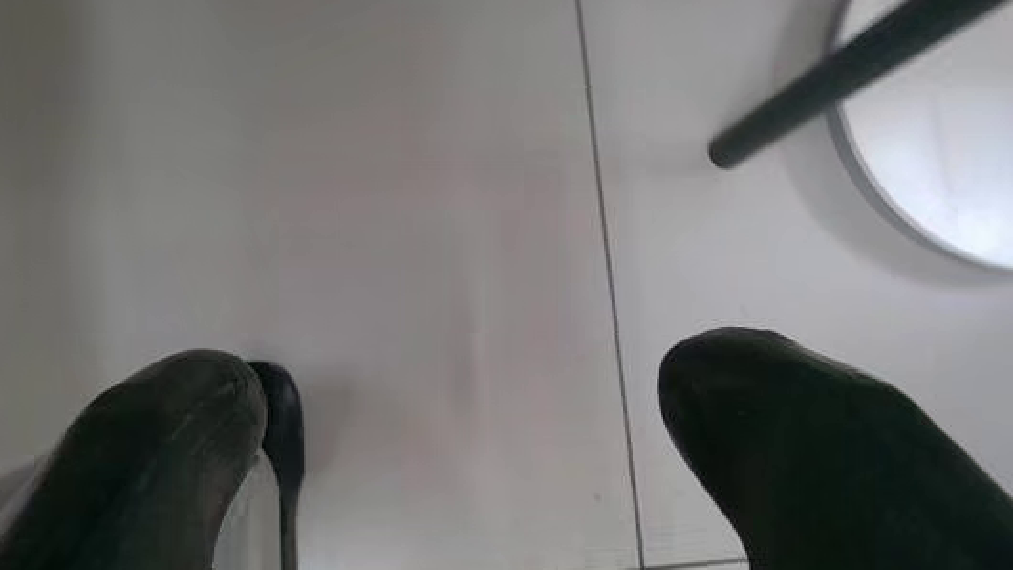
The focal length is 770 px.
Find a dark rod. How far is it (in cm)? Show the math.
Location: (861, 44)
Edge pixels: (855, 34), (884, 75)
Span in the image = √((884 − 855)² + (75 − 34)²) = 50 px
Actual span ≈ 2.6 cm
Depth = focal length × actual span ÷ span in the image = 770 × 2.6 ÷ 50 = 40.0 cm
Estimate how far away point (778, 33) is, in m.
0.63
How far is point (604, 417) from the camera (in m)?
0.60
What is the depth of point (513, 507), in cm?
59.5
